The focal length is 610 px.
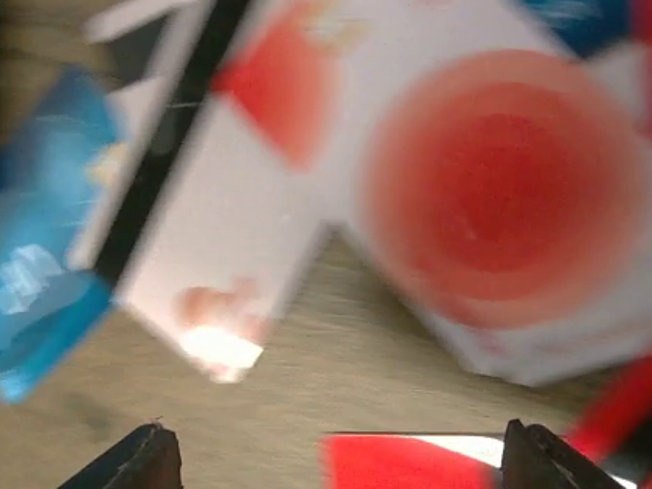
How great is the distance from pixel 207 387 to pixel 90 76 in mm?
82

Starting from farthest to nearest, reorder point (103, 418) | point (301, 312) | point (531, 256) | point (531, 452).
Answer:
1. point (103, 418)
2. point (301, 312)
3. point (531, 256)
4. point (531, 452)

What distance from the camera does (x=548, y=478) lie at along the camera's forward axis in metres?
0.079

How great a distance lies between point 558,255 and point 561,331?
0.015m

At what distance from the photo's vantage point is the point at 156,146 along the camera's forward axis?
0.144 metres

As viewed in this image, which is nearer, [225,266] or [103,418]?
[225,266]

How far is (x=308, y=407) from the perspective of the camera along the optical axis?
0.464 feet

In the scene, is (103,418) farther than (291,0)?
Yes

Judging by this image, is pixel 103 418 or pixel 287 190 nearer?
pixel 287 190

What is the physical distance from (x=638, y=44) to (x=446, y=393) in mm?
78

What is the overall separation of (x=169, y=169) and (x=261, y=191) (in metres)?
0.024

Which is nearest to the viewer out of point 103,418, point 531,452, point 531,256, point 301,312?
point 531,452

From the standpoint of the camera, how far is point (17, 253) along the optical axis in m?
0.165

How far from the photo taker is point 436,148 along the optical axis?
0.397ft

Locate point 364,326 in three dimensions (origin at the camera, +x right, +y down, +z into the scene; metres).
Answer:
(0.008, 0.018, 0.134)

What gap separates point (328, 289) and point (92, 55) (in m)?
0.082

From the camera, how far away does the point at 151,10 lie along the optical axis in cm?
14.0

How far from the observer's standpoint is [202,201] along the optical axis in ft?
0.463

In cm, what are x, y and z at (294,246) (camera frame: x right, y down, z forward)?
(-0.7, 0.0, 13.5)

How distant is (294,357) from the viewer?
0.141m

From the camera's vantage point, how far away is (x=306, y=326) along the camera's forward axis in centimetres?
13.9

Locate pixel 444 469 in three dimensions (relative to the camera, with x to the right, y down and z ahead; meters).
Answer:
(0.026, 0.049, 0.132)
